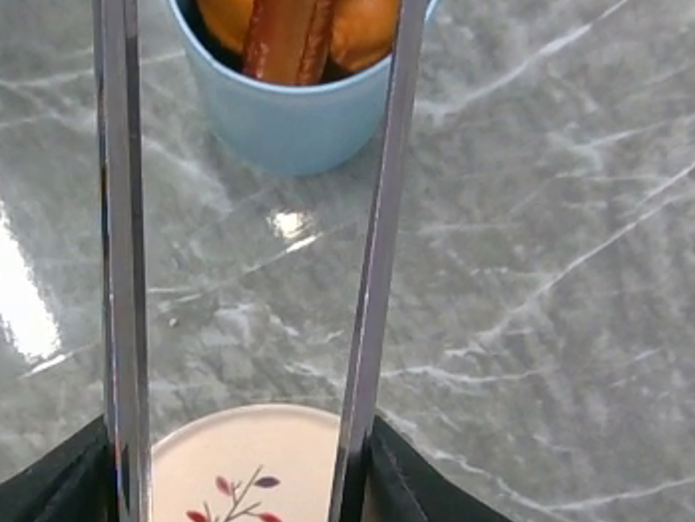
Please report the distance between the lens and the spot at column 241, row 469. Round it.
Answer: 42cm
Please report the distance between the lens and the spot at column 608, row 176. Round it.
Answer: 46cm
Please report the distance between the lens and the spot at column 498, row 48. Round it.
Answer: 46cm
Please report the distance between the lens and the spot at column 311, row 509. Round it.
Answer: 42cm
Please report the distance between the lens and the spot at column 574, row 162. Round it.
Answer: 46cm
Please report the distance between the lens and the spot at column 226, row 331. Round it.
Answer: 43cm
